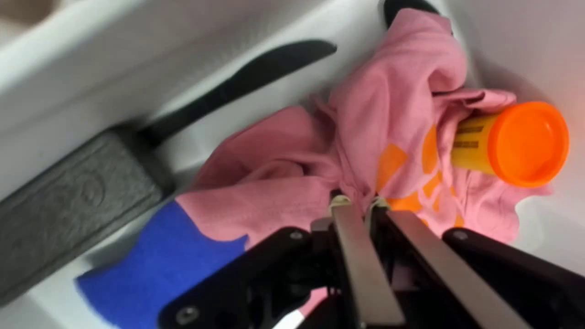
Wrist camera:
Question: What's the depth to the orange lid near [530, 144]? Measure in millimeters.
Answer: Its depth is about 203 mm.

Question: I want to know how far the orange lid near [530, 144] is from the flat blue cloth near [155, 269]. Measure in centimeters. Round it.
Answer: Around 24 cm.

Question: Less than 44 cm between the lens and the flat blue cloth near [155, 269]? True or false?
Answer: true

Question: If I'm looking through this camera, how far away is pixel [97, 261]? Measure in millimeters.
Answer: Depth: 245 mm.

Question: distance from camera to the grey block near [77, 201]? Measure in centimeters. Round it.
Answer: It's 21 cm away.

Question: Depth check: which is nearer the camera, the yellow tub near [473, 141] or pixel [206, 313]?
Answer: The nearer one is pixel [206, 313].

